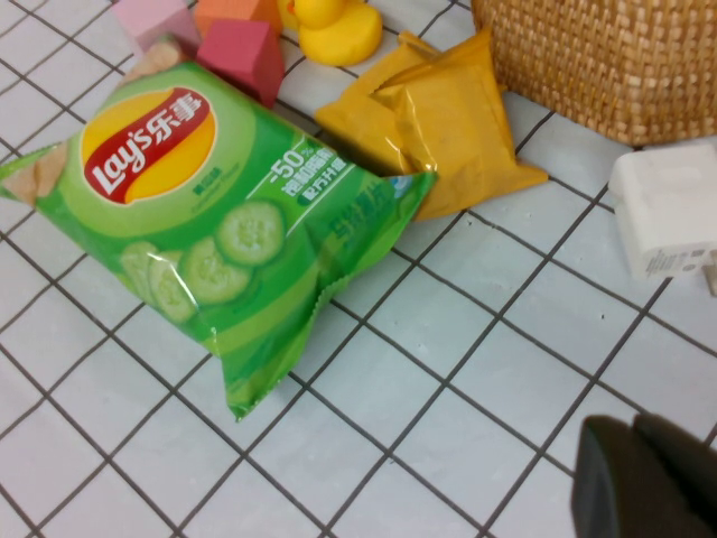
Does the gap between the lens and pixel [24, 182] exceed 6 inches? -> Yep
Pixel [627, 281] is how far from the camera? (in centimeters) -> 31.1 centimeters
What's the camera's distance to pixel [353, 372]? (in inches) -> 12.1 inches
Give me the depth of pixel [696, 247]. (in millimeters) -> 289 millimeters
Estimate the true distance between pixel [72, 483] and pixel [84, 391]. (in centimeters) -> 4.3 centimeters
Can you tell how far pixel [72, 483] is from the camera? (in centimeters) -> 30.2 centimeters
